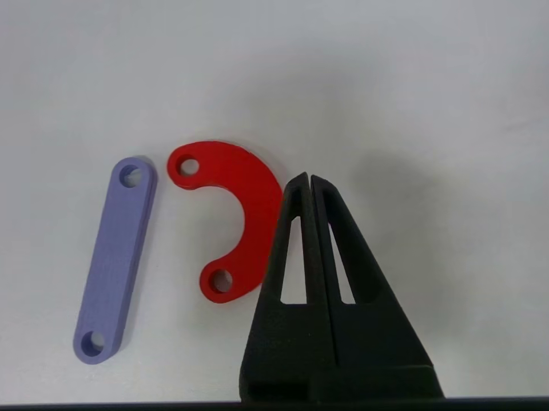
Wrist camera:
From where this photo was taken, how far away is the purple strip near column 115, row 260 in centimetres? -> 15.6
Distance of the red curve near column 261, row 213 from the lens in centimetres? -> 15.4
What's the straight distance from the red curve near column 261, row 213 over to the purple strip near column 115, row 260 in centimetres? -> 6.4
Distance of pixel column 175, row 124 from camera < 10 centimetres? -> no
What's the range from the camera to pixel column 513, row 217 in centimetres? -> 15.0
